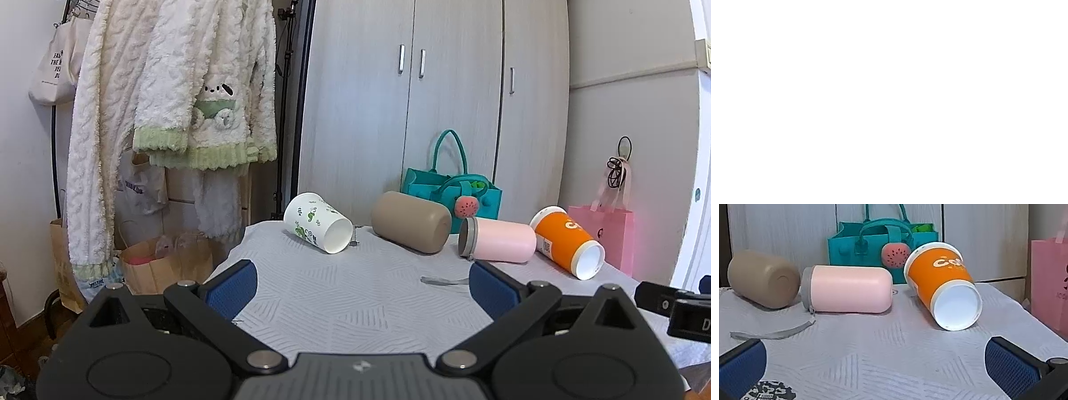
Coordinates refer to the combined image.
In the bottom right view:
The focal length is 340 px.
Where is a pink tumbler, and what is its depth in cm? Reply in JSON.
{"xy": [848, 289], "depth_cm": 42.8}
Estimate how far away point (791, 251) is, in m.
1.07
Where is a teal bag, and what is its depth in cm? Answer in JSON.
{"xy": [877, 245], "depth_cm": 89.3}
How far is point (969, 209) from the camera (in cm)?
112.9
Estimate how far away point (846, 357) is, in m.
0.32
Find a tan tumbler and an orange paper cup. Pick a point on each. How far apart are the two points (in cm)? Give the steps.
Tan tumbler: at (764, 277), depth: about 43.6 cm
Orange paper cup: at (944, 283), depth: about 37.6 cm
Difference across the image: about 22.6 cm
Depth difference = 43.6 - 37.6 = 6.0 cm
Straight-line distance = sqrt(difference across the image^2 + depth difference^2) = sqrt(22.6^2 + 6.0^2) = 23.4 cm
